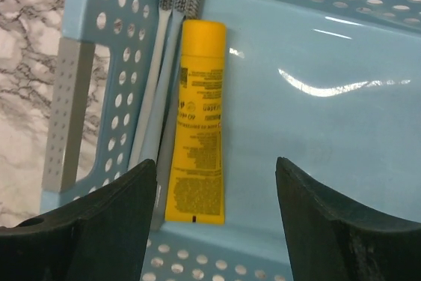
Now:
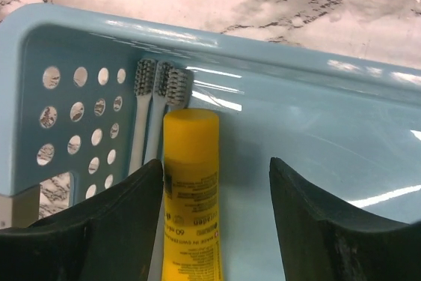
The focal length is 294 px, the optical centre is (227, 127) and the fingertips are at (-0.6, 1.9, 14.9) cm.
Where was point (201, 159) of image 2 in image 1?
[212, 54]
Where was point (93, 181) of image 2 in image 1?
[124, 69]
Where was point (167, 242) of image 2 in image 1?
[179, 128]
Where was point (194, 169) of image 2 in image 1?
[206, 61]
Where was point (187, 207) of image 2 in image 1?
[198, 94]
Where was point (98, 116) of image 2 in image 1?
[133, 12]
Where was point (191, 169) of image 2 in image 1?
[203, 61]
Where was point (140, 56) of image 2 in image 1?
out of view
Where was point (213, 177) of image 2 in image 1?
[220, 73]
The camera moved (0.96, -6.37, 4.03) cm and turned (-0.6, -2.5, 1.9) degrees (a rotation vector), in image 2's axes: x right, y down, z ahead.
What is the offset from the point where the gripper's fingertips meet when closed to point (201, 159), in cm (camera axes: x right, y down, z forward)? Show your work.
In image 1: (212, 54)
Lens distortion: small
Without the rotation = (212, 54) rotated by (0.6, 2.5, -1.9) degrees = (222, 51)
Parallax in y = 51 − 159 = -108 px
Pixels from centre = 51 − 127 = -76 px
Depth = (focal length × move down − pixels from centre × move ahead) ÷ parallax = (294 × (-6.37) − (-76) × 4.03) ÷ (-108) = (-1872.78 − (-306.28)) ÷ (-108) = -1566.5 ÷ (-108) = 14.5 cm
Right of the camera = (x − centre x) × depth ÷ focal length = (201 − 227) × 14.5 ÷ 294 = -1.3 cm
Down from the camera = (y − centre y) × depth ÷ focal length = (159 − 127) × 14.5 ÷ 294 = 1.6 cm
Offset = (right, down, depth) − fingertips = (-1.3, 1.6, 14.5) − (-0.6, 1.9, 14.9) = (-0.7, -0.3, -0.4) cm
If I closed now, would that point be between the fingertips? yes
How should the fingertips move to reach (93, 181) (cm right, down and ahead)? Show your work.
In image 1: (124, 69)
Lens distortion: small
Without the rotation = (124, 69) rotated by (0.6, 2.5, -1.9) degrees = (136, 70)
Parallax in y = 70 − 181 = -111 px
Pixels from centre = 70 − 127 = -57 px
Depth = (focal length × move down − pixels from centre × move ahead) ÷ parallax = (294 × (-6.37) − (-57) × 4.03) ÷ (-111) = (-1872.78 − (-229.71)) ÷ (-111) = -1643.07 ÷ (-111) = 14.8 cm
Right of the camera = (x − centre x) × depth ÷ focal length = (93 − 227) × 14.8 ÷ 294 = -6.7 cm
Down from the camera = (y − centre y) × depth ÷ focal length = (181 − 127) × 14.8 ÷ 294 = 2.7 cm
Offset = (right, down, depth) − fingertips = (-6.7, 2.7, 14.8) − (-0.6, 1.9, 14.9) = (-6.1, 0.8, -0.1) cm
If I closed now, would that point be between the fingertips? no
